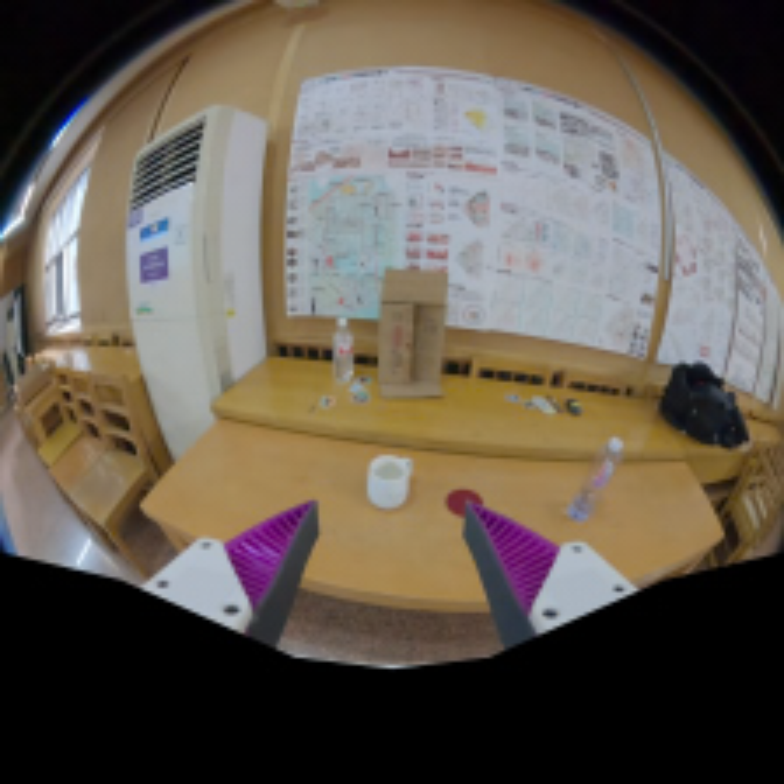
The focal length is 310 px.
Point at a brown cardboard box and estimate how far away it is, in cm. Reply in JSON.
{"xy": [411, 323], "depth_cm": 98.6}
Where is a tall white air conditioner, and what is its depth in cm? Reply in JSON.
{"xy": [194, 215], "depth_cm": 69.1}
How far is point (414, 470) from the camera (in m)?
0.78
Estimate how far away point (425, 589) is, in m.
0.48
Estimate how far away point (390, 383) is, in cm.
109.1
